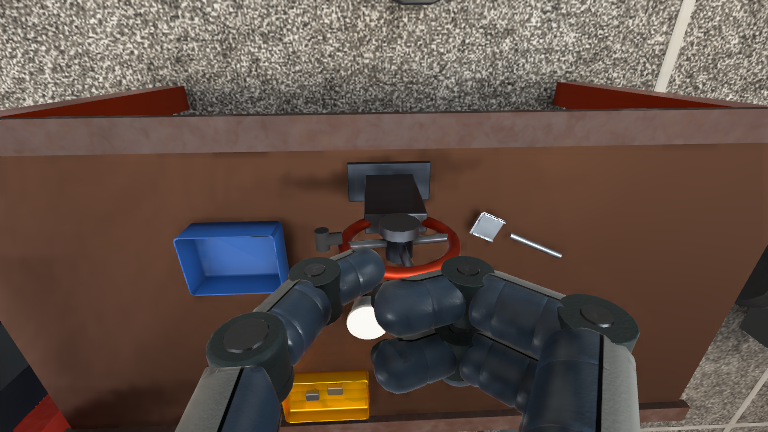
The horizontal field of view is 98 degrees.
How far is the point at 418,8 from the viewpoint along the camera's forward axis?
1245 mm

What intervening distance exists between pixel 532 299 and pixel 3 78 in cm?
200.2

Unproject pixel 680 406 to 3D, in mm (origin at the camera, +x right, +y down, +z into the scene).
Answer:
(847, 544, 953)

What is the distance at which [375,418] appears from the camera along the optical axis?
3.043 ft

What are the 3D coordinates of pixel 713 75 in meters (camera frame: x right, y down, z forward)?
(1.378, -0.588, 1.395)

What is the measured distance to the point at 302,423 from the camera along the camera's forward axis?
3.006 feet

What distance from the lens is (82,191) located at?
24.32 inches

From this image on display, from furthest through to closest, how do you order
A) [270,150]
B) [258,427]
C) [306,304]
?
[270,150], [306,304], [258,427]

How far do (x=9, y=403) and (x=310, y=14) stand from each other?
1.692m

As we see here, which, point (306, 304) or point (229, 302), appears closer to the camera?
point (306, 304)

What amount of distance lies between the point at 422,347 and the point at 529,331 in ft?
0.093

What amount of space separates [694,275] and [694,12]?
3.831 ft

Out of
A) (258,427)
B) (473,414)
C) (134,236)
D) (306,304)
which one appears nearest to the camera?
(258,427)

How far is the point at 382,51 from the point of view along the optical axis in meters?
1.302

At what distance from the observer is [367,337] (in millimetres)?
740

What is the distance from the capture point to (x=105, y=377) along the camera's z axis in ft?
2.710

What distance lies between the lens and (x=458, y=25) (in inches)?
50.18

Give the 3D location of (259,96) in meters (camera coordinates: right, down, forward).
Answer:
(-0.505, -0.485, 1.353)

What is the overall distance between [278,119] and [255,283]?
0.335 m

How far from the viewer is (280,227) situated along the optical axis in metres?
0.649

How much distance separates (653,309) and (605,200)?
0.356 meters

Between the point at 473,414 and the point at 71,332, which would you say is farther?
the point at 473,414
